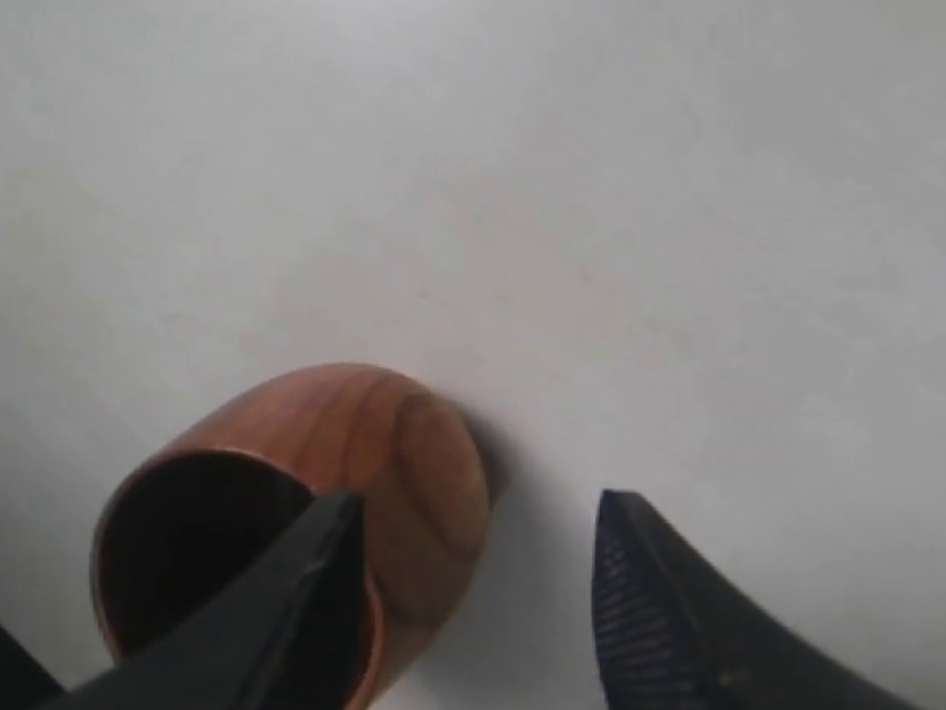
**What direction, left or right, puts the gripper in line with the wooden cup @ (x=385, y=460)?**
left

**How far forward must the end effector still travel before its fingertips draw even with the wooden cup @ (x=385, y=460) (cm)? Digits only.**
4.1

